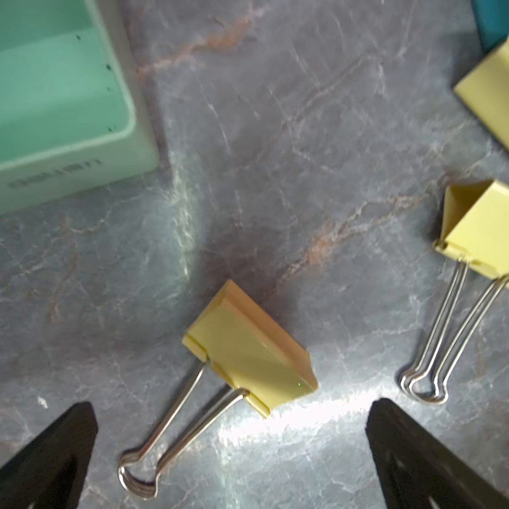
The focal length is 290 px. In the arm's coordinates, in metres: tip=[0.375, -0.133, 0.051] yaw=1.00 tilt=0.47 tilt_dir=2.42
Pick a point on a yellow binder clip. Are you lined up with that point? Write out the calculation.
Yellow binder clip: at (236, 340)
Spot straight below the gripper: (226, 374)
Gap right in the picture ≈ 0.004 m
Gap up in the picture ≈ 0.017 m
Picture right, in the arm's axes = (cos(yaw), sin(yaw)) = (cos(1.00), sin(1.00)) = (0.540, 0.841)
Picture up, in the arm's axes = (-sin(yaw), cos(yaw)) = (-0.841, 0.540)
Move = gap right × picture right + gap up × picture up = 0.004 × (0.540, 0.841) + 0.017 × (-0.841, 0.540) = (-0.012, 0.013) m
New position = tip + move = (0.375, -0.133) + (-0.012, 0.013) = (0.363, -0.120) m
Length of the move = √((-0.012)² + 0.013²) = 0.018 m
Lined up (within 0.02 m)? 0.018 < 0.02, so yes
